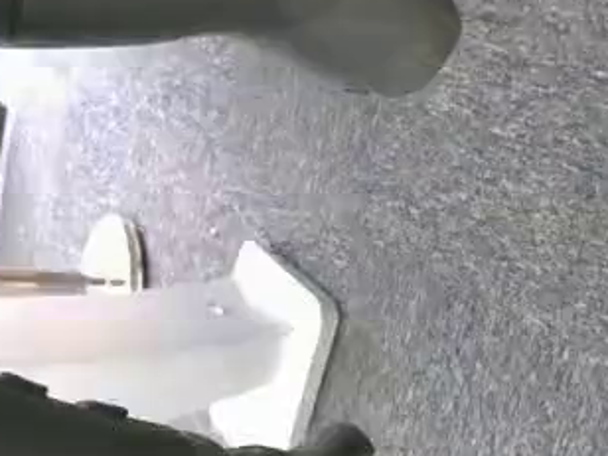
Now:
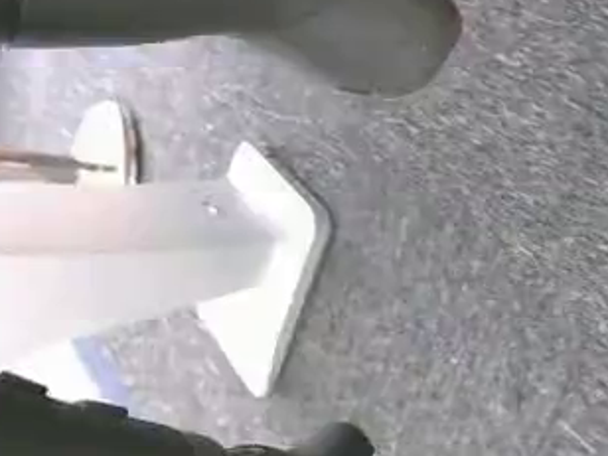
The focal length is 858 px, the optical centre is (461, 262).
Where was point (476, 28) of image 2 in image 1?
[469, 104]
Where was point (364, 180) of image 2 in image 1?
[369, 267]
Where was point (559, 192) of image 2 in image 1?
[566, 257]
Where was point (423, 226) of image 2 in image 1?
[431, 306]
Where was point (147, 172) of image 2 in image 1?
[153, 281]
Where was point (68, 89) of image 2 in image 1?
[74, 209]
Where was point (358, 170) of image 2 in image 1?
[362, 258]
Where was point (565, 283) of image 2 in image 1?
[581, 350]
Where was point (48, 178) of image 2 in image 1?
[55, 293]
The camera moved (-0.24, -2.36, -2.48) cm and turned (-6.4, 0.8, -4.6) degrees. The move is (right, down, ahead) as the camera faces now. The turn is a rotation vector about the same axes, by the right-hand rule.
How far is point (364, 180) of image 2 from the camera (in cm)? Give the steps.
Match in image 1: (369, 267)
Lens distortion: small
Without the rotation = (369, 267) rotated by (6.4, -0.8, 4.6) degrees = (360, 163)
Parallax in y = 163 − 180 = -17 px
Pixels from centre = 163 − 262 = -99 px
Depth = (focal length × move down − pixels from centre × move ahead) ÷ parallax = (858 × (-2.36) − (-99) × (-2.48)) ÷ (-17) = (-2024.88 − 245.52) ÷ (-17) = -2270.4 ÷ (-17) = 133.6 cm
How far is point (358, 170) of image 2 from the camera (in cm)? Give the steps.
Match in image 1: (362, 258)
Lens distortion: small
Without the rotation = (362, 258) rotated by (6.4, -0.8, 4.6) degrees = (354, 153)
Parallax in y = 153 − 170 = -17 px
Pixels from centre = 153 − 262 = -109 px
Depth = (focal length × move down − pixels from centre × move ahead) ÷ parallax = (858 × (-2.36) − (-109) × (-2.48)) ÷ (-17) = (-2024.88 − 270.32) ÷ (-17) = -2295.2 ÷ (-17) = 135.0 cm
